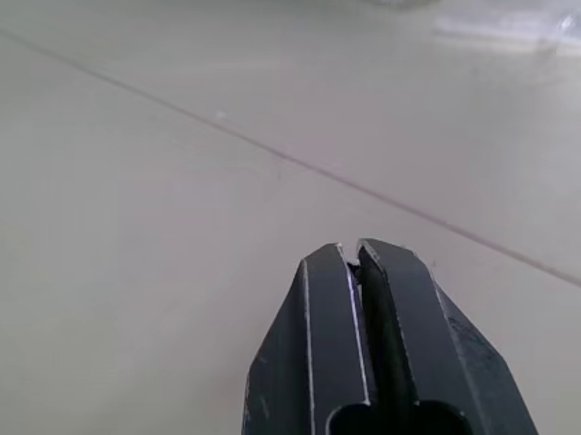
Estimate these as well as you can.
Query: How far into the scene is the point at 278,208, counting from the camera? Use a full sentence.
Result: From where the picture was taken, the point at 278,208 is about 21.8 cm away.
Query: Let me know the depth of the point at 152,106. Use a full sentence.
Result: The estimated depth of the point at 152,106 from the camera is 27.4 cm.
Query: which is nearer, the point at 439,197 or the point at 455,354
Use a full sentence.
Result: Measured from the camera, the closer of the point at 439,197 and the point at 455,354 is the point at 455,354.
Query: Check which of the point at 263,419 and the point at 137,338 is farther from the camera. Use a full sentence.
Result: From the camera's viewpoint, the farther of the point at 263,419 and the point at 137,338 is the point at 137,338.
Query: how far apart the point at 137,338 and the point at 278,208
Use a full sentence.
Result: distance from the point at 137,338 to the point at 278,208 is roughly 7.7 cm
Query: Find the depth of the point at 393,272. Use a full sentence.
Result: The point at 393,272 is at a depth of 7.5 cm.
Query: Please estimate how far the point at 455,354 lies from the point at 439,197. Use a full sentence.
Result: A string stretched from the point at 455,354 to the point at 439,197 would measure 16.4 cm.
